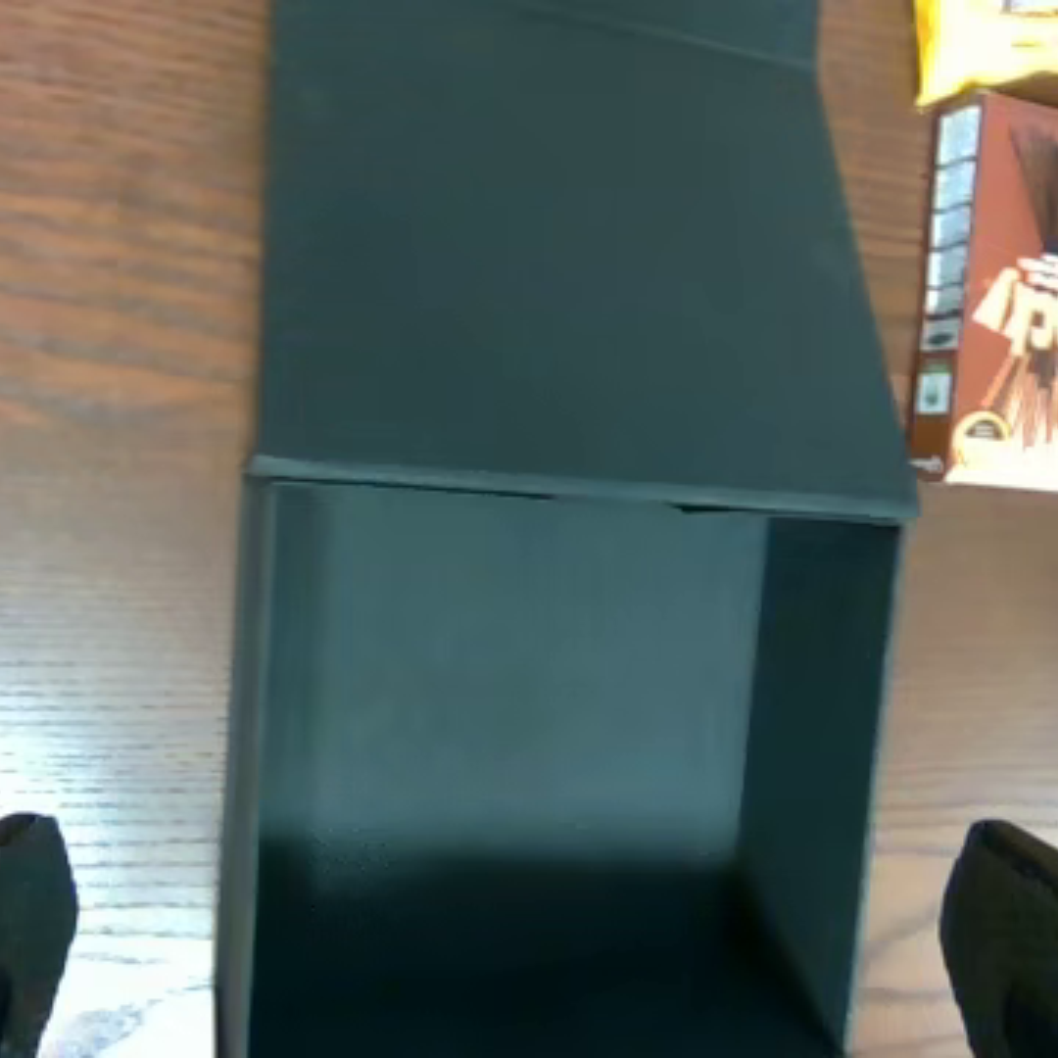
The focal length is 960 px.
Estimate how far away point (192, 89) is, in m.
0.299
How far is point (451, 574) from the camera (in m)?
0.338
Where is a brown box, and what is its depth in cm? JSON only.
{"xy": [1027, 160], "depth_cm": 36.4}
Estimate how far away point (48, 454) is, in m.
0.297
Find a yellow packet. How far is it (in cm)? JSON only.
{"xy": [994, 42], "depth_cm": 35.9}
